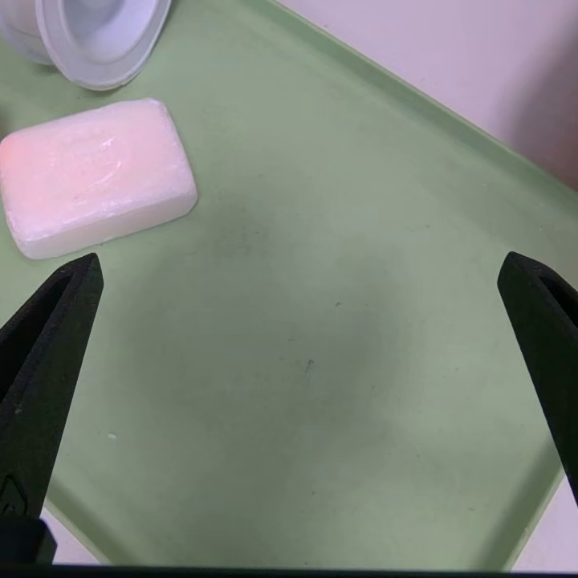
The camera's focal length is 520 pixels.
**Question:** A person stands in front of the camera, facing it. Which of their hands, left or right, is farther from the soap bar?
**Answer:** left

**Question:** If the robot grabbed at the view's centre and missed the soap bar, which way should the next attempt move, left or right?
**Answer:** left

